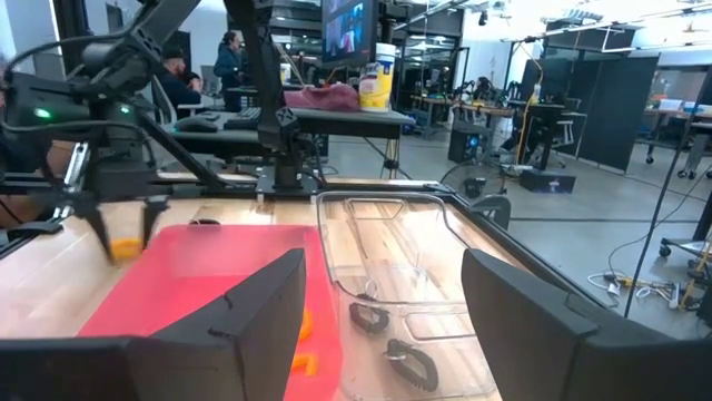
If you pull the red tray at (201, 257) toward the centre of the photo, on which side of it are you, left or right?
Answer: right
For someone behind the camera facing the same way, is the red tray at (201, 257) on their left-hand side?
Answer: yes
